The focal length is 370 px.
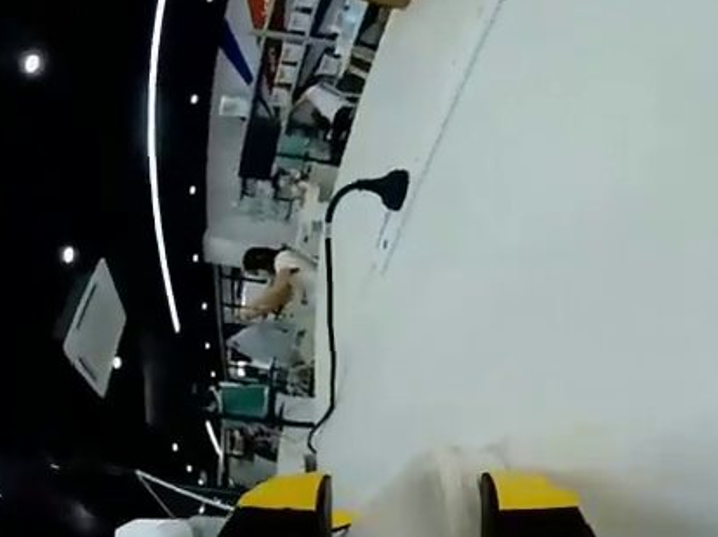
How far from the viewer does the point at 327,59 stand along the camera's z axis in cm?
492.5

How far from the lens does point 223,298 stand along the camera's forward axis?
18.436ft

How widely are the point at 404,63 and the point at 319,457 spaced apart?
2.171 ft

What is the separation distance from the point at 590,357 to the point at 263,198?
6220mm

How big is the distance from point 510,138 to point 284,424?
1.928 m

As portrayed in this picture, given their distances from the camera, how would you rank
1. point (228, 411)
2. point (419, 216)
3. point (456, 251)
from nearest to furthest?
point (456, 251)
point (419, 216)
point (228, 411)

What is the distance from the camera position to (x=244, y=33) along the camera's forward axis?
476.0cm

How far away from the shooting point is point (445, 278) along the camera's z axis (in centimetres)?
21.7

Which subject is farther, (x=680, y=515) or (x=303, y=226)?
(x=303, y=226)

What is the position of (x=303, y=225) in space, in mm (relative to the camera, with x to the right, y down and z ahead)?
(-580, -457, 3788)

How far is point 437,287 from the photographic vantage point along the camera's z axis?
22.9 cm

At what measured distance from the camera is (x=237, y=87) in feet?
17.508

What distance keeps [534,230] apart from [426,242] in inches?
4.82

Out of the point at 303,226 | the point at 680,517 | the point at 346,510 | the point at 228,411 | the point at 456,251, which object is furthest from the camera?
the point at 303,226

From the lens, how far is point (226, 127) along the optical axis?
18.371 ft

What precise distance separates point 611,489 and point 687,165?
98 mm

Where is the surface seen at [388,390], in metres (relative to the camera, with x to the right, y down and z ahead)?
(0.023, 0.099, 0.288)

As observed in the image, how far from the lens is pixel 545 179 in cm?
13.7

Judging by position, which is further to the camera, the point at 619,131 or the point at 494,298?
the point at 494,298

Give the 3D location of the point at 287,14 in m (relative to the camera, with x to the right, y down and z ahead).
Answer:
(-1.159, -3.814, 4.467)

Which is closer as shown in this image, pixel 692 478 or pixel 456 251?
pixel 692 478

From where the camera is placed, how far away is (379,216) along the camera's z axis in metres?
0.408

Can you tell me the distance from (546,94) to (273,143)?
4345 mm
